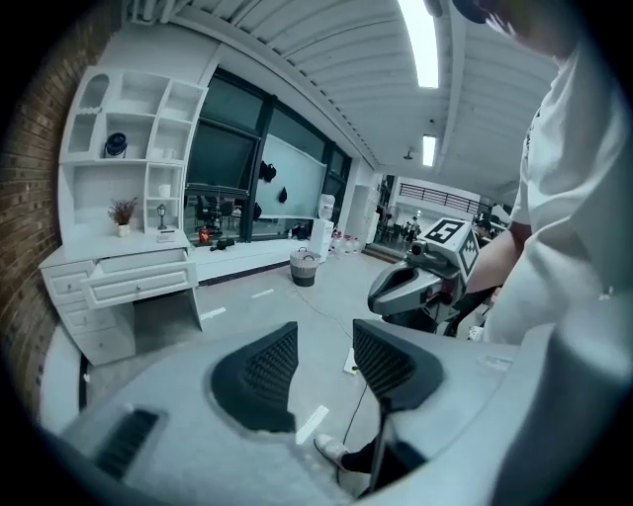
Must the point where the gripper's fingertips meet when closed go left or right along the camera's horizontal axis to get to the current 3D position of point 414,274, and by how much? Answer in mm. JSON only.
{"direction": "right", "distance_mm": 135}

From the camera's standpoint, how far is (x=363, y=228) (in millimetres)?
3964

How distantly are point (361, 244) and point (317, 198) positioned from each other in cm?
183.0

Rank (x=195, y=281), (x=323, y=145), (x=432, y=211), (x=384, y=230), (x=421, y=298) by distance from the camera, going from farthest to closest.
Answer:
(x=432, y=211) → (x=384, y=230) → (x=323, y=145) → (x=195, y=281) → (x=421, y=298)

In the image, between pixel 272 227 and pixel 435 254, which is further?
pixel 272 227

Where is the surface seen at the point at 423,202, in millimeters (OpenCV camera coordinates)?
(5558, -2626, 6850)

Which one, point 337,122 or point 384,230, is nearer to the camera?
point 337,122

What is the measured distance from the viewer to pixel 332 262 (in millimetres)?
3169

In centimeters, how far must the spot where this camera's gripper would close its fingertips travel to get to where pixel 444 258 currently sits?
18.9

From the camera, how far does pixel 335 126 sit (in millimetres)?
2288

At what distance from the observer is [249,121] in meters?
1.550

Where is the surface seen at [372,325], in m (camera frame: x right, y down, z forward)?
(0.032, 0.046, 0.084)

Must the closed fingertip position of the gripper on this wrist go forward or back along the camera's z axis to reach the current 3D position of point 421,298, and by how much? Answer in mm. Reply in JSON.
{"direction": "forward", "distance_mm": 62}

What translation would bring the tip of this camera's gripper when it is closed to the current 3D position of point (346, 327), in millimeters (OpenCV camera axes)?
(264, 730, 1299)

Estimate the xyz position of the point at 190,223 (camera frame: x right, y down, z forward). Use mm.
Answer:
(-1610, -338, 1498)

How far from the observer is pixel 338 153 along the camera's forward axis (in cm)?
329.0

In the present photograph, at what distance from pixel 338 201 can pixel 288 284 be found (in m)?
2.771

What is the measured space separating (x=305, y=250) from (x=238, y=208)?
1.173m

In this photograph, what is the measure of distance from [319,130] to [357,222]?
92.38 inches

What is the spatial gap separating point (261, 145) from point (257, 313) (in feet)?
6.896

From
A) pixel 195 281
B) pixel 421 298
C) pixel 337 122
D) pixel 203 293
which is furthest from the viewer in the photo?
pixel 337 122

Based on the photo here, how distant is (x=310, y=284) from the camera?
2.092 m

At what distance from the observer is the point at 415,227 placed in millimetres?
6330

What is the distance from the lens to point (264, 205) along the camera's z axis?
224.0 centimetres

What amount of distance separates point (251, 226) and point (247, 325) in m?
1.418

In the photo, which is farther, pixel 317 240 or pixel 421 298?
pixel 317 240

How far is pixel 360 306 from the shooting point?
5.879 feet
